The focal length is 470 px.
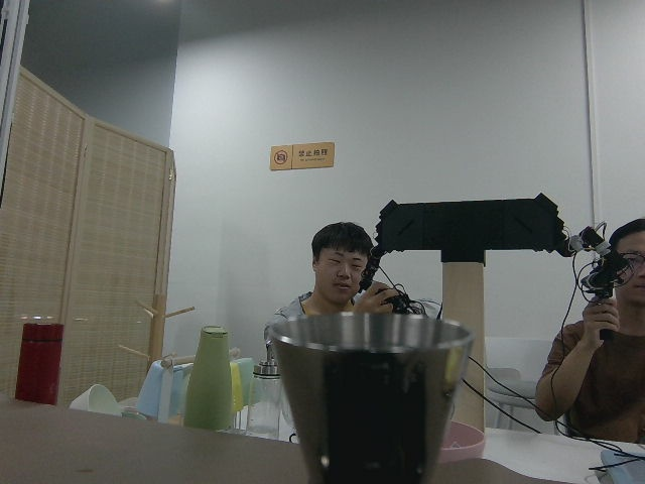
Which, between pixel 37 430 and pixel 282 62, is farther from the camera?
pixel 282 62

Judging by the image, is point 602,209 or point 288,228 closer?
point 602,209

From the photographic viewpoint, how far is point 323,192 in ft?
8.88

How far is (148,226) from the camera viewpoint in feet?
6.44

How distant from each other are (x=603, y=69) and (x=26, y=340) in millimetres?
2659

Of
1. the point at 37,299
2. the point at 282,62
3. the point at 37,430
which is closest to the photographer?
the point at 37,430

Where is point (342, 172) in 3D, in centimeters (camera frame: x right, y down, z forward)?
(10.9, -41.1, 268.7)

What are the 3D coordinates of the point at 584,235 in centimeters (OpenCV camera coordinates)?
(60.3, -2.1, 108.1)

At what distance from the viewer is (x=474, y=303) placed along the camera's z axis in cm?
111.3

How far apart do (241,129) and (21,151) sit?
1637 millimetres

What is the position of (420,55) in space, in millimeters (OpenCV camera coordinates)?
(551, -1065, 2646)

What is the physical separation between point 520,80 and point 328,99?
105.8 centimetres

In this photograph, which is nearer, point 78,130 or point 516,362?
point 78,130

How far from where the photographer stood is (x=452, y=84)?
2.57m

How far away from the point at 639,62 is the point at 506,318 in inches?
55.79

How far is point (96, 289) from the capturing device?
1.75 m

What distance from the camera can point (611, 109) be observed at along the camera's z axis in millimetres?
2294

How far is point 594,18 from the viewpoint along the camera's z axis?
2381 mm

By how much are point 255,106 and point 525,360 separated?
2097mm

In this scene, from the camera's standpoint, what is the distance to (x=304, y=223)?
2710 mm

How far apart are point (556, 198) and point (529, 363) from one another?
0.82 m

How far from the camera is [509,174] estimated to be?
2.41 metres

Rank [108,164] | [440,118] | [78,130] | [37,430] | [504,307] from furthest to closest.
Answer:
[440,118] > [504,307] > [108,164] > [78,130] > [37,430]
